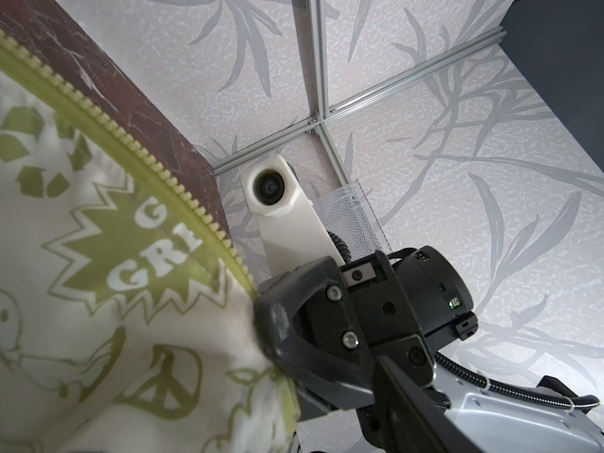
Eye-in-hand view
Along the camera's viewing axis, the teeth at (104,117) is 2.6in out.
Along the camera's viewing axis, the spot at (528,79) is 31.2in out.
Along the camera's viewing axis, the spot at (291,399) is 3.1in out.
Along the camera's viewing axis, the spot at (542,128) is 29.8in out.
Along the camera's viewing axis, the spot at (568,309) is 25.7in out.
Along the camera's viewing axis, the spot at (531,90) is 31.0in out.
